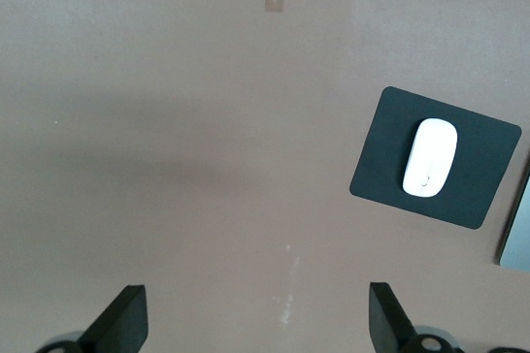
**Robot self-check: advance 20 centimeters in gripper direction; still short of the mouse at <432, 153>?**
Yes

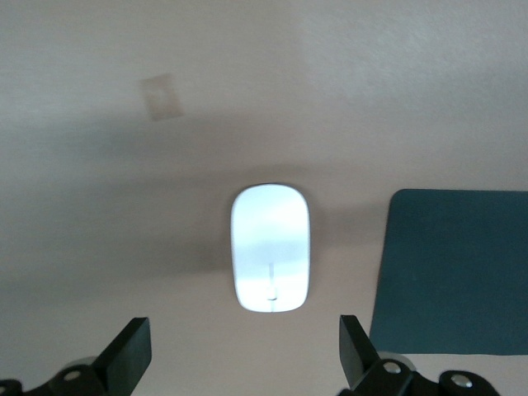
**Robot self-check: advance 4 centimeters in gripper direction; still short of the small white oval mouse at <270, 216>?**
Yes

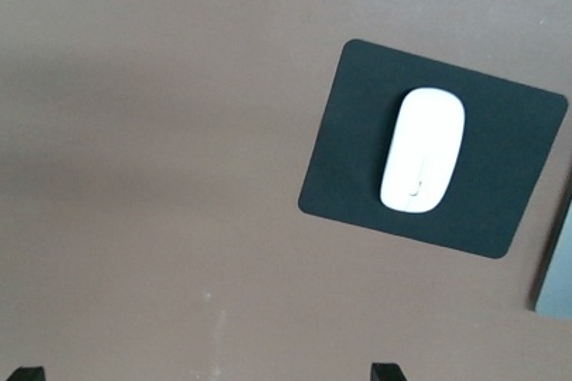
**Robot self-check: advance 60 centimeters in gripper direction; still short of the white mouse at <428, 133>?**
No

